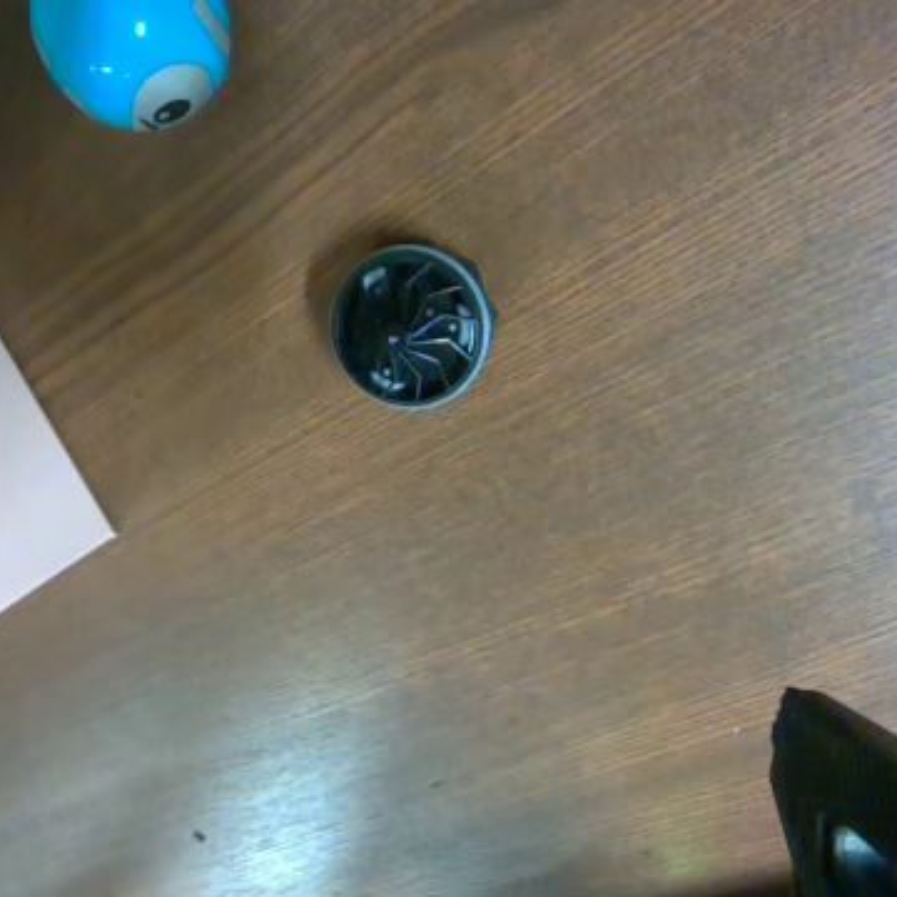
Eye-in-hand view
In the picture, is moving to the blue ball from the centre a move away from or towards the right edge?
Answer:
Away from
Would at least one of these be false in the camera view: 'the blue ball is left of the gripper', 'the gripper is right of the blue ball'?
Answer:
No
